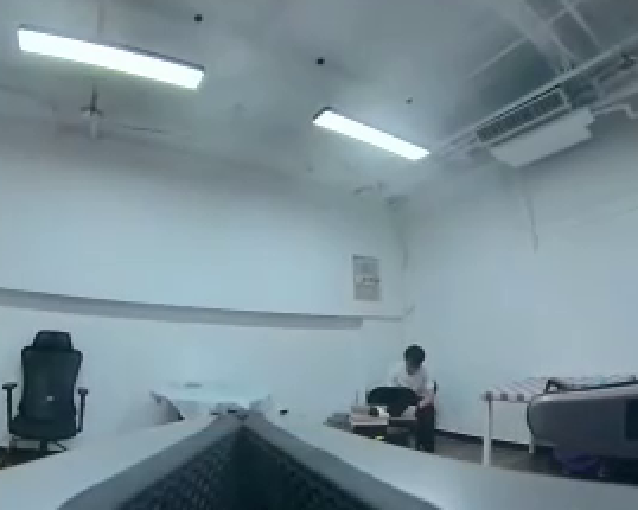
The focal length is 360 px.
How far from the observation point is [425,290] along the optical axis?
194.26 inches

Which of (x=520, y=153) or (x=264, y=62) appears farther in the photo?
(x=520, y=153)

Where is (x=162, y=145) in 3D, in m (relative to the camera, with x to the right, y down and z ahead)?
(-1.670, -1.198, 3.535)

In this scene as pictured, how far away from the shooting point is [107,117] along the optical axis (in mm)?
2992

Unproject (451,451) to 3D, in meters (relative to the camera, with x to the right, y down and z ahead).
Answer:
(1.550, 2.188, 3.827)

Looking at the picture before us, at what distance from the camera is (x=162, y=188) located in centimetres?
346.0

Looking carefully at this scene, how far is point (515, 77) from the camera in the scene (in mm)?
3320

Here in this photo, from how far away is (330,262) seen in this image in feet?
14.948

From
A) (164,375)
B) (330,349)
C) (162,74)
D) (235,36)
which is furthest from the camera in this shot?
(330,349)

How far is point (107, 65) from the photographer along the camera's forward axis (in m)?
1.922

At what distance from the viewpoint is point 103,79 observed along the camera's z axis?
9.002 ft

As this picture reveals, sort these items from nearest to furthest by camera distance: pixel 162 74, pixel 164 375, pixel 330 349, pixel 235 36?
pixel 162 74 < pixel 235 36 < pixel 164 375 < pixel 330 349

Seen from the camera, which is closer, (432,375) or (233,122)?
(233,122)

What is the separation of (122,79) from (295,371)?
3.607 meters

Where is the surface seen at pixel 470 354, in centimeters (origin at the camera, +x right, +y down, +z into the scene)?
(187.2, 120.9, 435.7)

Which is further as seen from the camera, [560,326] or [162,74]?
[560,326]

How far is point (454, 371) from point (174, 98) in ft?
14.882

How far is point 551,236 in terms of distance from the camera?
12.437ft

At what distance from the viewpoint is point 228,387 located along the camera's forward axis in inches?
127.84

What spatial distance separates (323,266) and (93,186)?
2.804m

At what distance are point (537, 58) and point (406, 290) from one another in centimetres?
326.6

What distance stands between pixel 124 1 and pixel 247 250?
271.5cm

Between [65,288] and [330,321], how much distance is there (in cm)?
301.2
